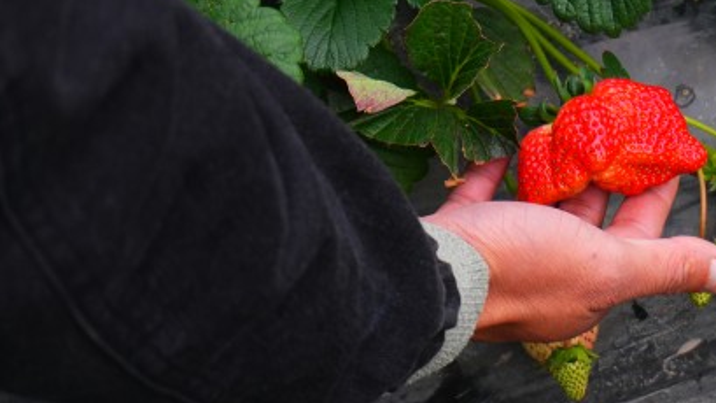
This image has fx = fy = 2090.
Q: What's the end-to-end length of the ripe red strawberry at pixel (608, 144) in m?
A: 0.066 meters
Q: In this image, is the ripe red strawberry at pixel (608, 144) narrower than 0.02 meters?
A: no
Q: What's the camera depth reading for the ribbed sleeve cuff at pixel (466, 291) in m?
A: 0.745 meters
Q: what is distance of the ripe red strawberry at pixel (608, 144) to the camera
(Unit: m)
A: 0.790 meters
